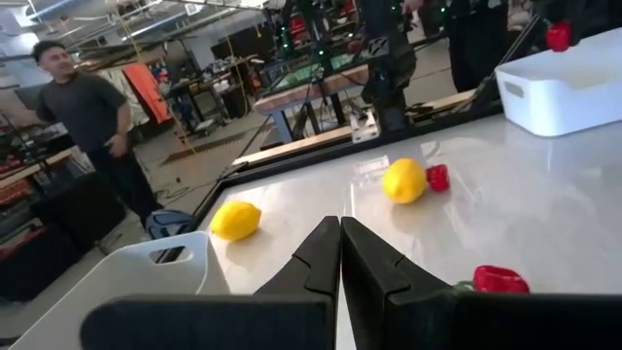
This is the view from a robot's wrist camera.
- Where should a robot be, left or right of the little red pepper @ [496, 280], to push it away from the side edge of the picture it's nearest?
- right
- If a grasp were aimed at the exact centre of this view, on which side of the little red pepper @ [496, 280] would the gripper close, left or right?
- left
